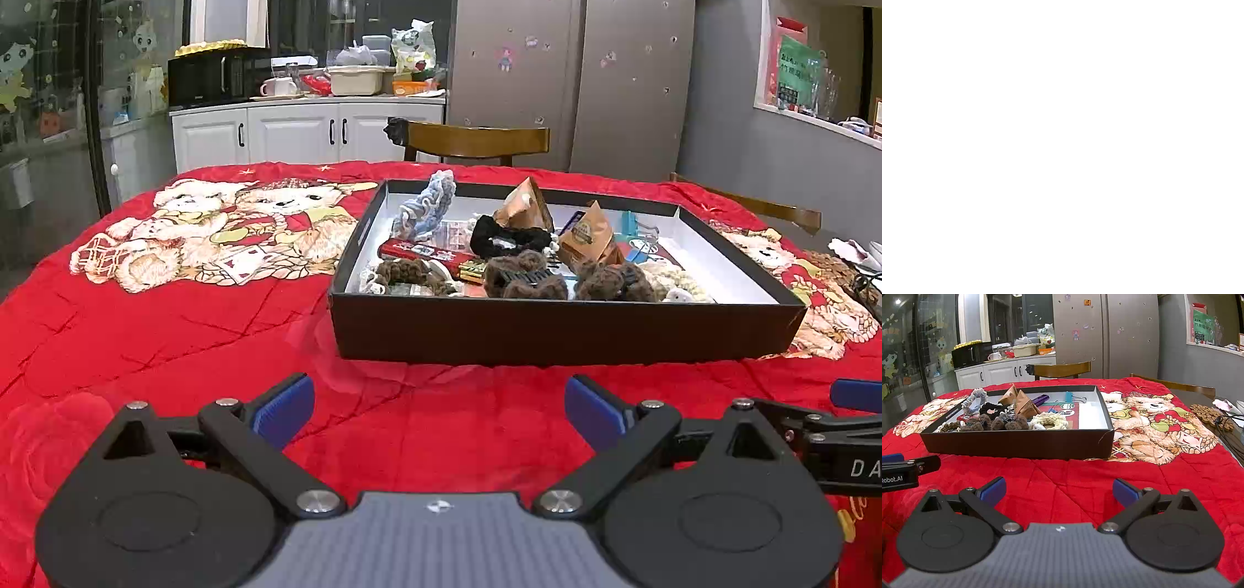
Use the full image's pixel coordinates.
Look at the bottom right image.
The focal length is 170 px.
What is the depth value of the blue-grey scrunchie located at (975, 402), in inches? Return JSON.
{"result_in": 14.0}
What's the distance to the shallow black box located at (1018, 444) from the camera position, in inches? Return JSON.
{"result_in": 8.3}
camera to the surface at (942, 361) distance pls
(in inches) Return JSON.
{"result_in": 64.9}
What distance is the surface at (1114, 421) from the camera at, in inches? Return JSON.
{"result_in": 11.9}
Say the depth of the cream scrunchie located at (1049, 423). (in inches) Return JSON.
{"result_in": 10.7}
